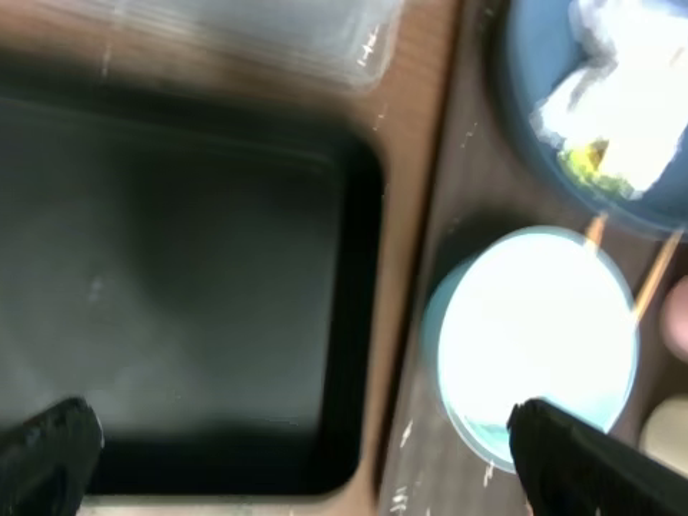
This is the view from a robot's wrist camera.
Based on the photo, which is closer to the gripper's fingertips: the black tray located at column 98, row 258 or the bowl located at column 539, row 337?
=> The black tray
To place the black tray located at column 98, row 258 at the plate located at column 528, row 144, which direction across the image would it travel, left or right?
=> Right
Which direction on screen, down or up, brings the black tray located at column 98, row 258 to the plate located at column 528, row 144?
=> Up
